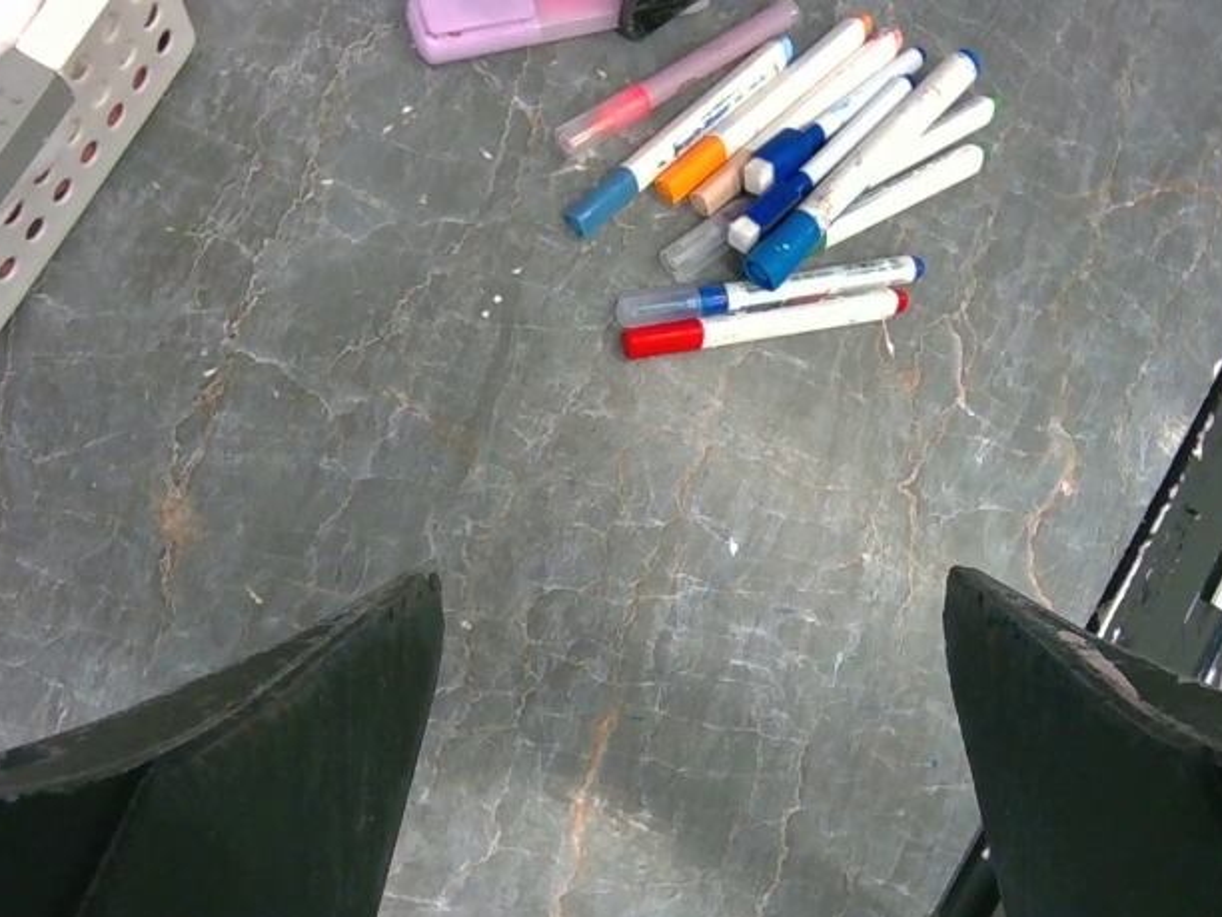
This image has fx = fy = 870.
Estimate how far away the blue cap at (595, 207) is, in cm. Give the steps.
Real size ≈ 3.2 cm
Edges: (570, 229), (633, 176)
Apparent size = √((633 - 570)² + (229 - 176)²) = 82 px
Depth = focal length · real size / apparent size = 870 · 3.2 / 82 = 34.0 cm
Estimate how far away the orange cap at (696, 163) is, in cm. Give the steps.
Real size ≈ 3.1 cm
Edges: (662, 195), (719, 142)
Apparent size = √((719 - 662)² + (195 - 142)²) = 78 px
Depth = focal length · real size / apparent size = 870 · 3.1 / 78 = 34.6 cm
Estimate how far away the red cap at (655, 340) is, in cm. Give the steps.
Real size ≈ 3.2 cm
Edges: (623, 345), (704, 333)
Apparent size = √((704 - 623)² + (345 - 333)²) = 82 px
Depth = focal length · real size / apparent size = 870 · 3.2 / 82 = 34.0 cm
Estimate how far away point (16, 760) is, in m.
0.075
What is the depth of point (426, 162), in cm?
32.1
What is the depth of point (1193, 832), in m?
0.073
